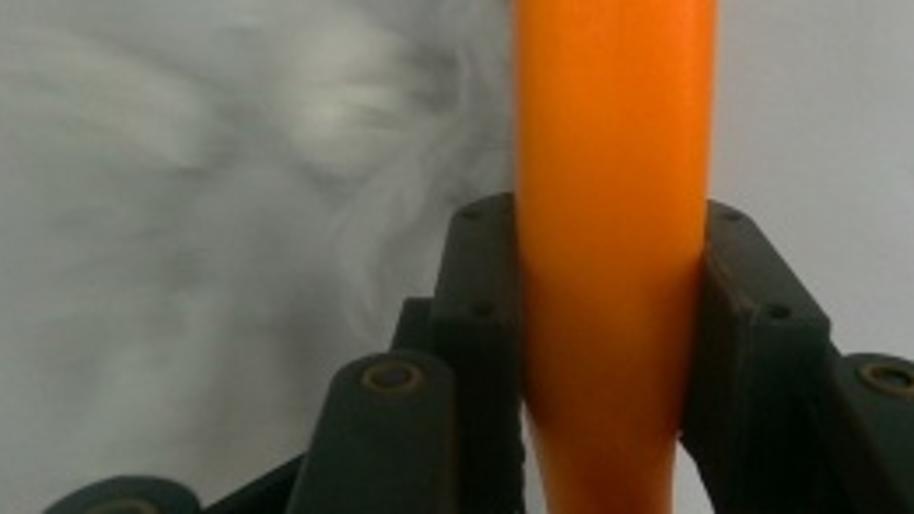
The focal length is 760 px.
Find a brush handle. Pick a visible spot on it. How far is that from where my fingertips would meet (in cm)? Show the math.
Where the fingertips would meet: pixel (587, 260), depth ≈ 11.2 cm
Brush handle: pixel (611, 43), depth ≈ 7.9 cm
Ahead = object depth - fingertip depth = 7.9 - 11.2 = -3.3 cm
Right of the fingertips ≈ 0.0 cm
Down from the fingertips ≈ -2.5 cm
Total distance = √(ahead² + right² + down²) = √((-3.3)² + 0.0² + (-2.5)²) = 4.1 cm
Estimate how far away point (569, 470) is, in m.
0.09
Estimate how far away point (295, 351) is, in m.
0.16
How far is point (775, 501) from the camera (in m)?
0.08
